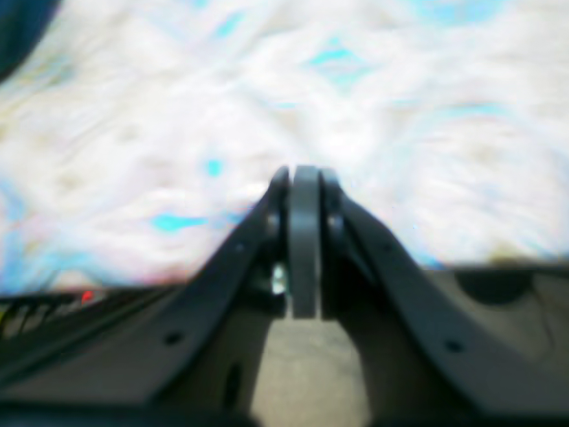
what is distance of the point at (222,65) to the camera
No need to be exact. Reply in plain English. -> It's 158 millimeters away.
I want to know how far the point at (511,165) is from the camera. No need to be exact. Reply in plain English. -> Roughly 157 millimeters.
How far away from the viewer does the point at (37,80) sit? No need to be exact. Reply in plain English. -> Close to 157 millimeters.
How far away does the point at (171,6) sit from the point where this was shot? No need to be exact. Reply in plain English. -> I'd say 158 millimeters.
How far is the point at (252,259) from the point at (222,65)? No need to be exact. Reply in plain English. -> Looks like 109 millimeters.
Which of the point at (252,259) and the point at (21,25) is at the greater distance from the camera? Reply in plain English. -> The point at (21,25) is further.
